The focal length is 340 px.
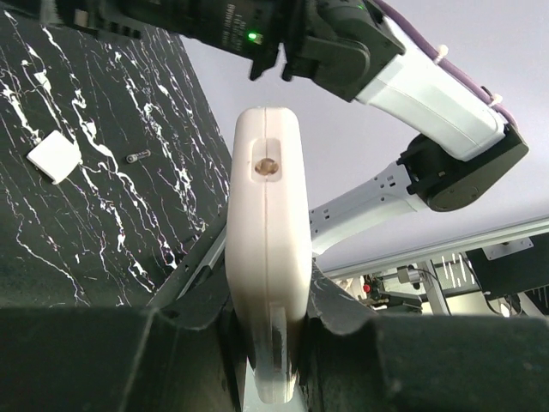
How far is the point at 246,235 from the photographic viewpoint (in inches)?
2.55

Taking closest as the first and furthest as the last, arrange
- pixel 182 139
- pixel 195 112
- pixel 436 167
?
pixel 436 167, pixel 182 139, pixel 195 112

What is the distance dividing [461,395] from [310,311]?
50 millimetres

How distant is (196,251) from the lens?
514 mm

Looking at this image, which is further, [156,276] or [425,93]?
[156,276]

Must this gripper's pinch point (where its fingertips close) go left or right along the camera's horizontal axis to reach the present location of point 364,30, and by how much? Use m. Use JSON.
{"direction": "right", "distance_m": 0.064}

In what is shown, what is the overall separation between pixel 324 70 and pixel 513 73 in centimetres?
67.1

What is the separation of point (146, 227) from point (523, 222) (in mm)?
863

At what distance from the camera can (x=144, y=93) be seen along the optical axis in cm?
50.1

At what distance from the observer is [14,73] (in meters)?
0.301

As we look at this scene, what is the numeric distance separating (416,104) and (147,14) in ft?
0.757

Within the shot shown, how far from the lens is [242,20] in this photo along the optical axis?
22.5 centimetres

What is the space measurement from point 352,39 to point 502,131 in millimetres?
211

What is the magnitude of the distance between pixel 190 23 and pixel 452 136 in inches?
10.64

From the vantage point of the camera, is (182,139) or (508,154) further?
(182,139)

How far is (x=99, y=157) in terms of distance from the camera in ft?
1.222

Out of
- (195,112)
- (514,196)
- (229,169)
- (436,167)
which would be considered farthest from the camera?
(514,196)

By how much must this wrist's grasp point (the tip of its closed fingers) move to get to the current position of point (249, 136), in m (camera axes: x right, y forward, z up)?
(-0.005, -0.066, 0.037)

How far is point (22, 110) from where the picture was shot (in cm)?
29.8

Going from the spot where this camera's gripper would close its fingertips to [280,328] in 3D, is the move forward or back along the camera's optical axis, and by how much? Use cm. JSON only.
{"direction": "back", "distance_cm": 7.6}

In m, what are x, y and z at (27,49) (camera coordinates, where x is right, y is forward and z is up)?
(-0.242, 0.322, 0.155)

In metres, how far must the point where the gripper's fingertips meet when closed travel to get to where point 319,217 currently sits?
0.361

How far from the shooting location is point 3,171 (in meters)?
0.266

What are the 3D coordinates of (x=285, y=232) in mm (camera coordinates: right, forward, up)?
(2, 65, -4)

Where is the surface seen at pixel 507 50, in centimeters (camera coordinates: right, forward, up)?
(47.5, 67.8, 32.6)

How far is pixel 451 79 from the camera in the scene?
298mm
